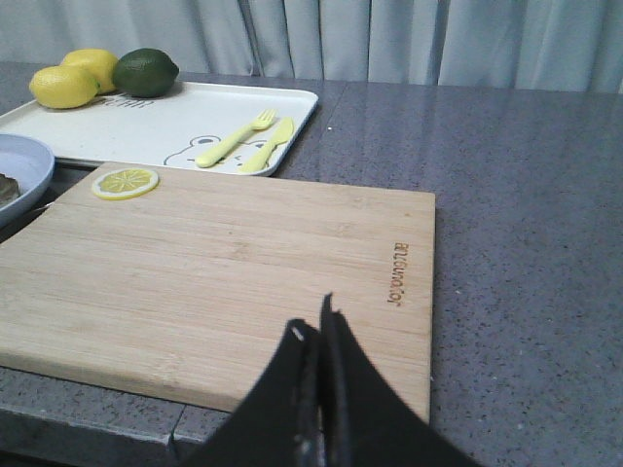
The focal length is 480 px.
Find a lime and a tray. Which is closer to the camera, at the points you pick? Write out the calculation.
Lime: pixel (146, 72), depth ≈ 65.7 cm
Tray: pixel (165, 130), depth ≈ 59.3 cm
Compare the depths: 59.3 < 65.7
Answer: tray
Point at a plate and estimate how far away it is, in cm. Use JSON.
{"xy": [26, 160], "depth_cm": 50.0}
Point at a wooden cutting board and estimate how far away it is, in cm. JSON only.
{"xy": [161, 294], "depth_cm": 32.4}
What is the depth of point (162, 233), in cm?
38.4
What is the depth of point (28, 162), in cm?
49.6
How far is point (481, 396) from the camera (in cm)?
27.2
